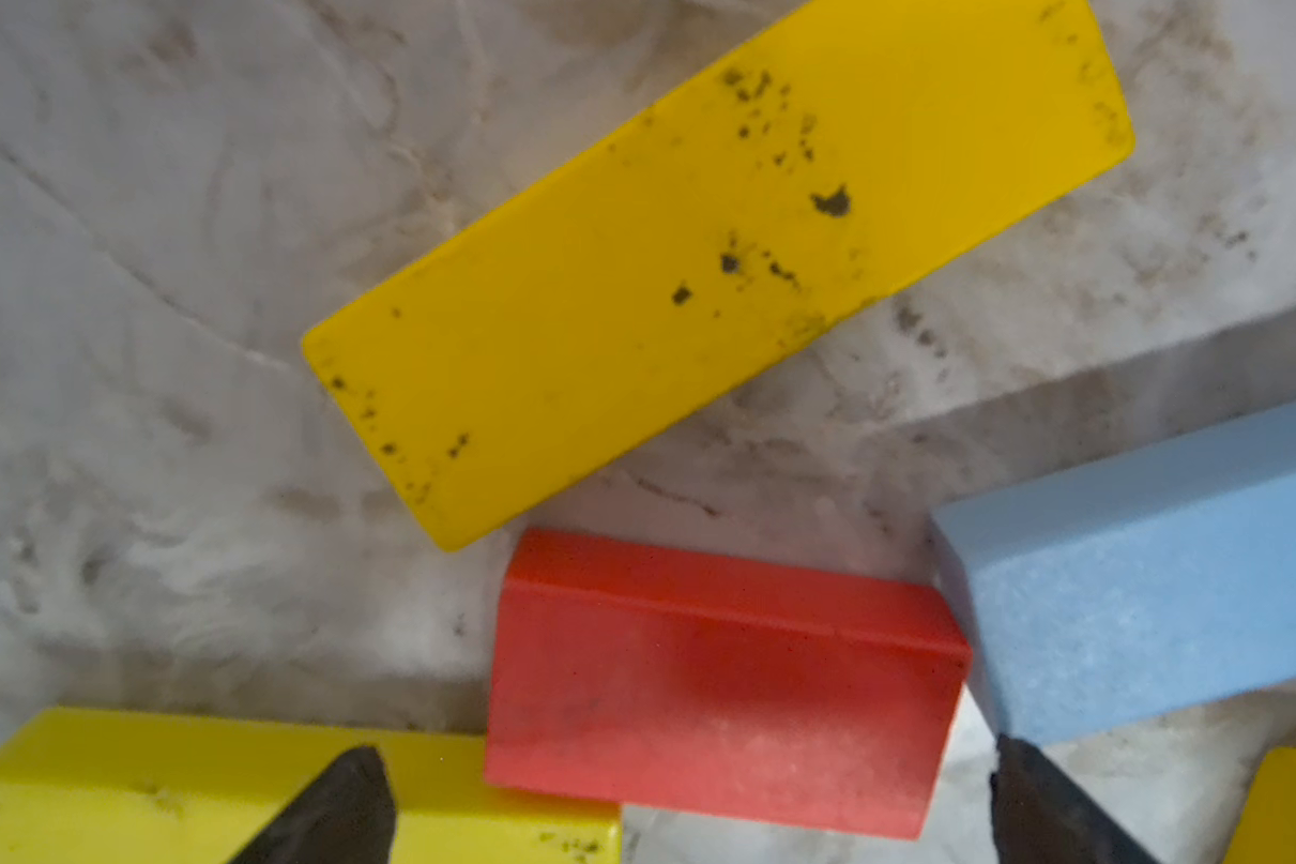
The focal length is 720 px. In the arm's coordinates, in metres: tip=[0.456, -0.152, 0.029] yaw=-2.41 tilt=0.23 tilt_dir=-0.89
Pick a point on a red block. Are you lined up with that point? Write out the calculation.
Red block: at (719, 684)
Going straight down, the gripper lands at: (688, 766)
Offset right in the image: about 0.004 m
Offset up in the image: about 0.012 m
Image right, in the arm's axes = (cos(yaw), sin(yaw)) = (cos(-2.41), sin(-2.41)) = (-0.744, -0.668)
Image up, in the arm's axes = (-sin(yaw), cos(yaw)) = (0.668, -0.744)
Move = offset right * image right + offset up * image up = 0.004 * (-0.744, -0.668) + 0.012 * (0.668, -0.744) = (0.005, -0.012) m
Goal = tip + move = (0.456, -0.152) + (0.005, -0.012) = (0.461, -0.164) m
Distance to move = sqrt(0.005^2 + (-0.012)^2) = 0.013 m
Lined up (within 0.02 m)? 0.013 < 0.02, so yes
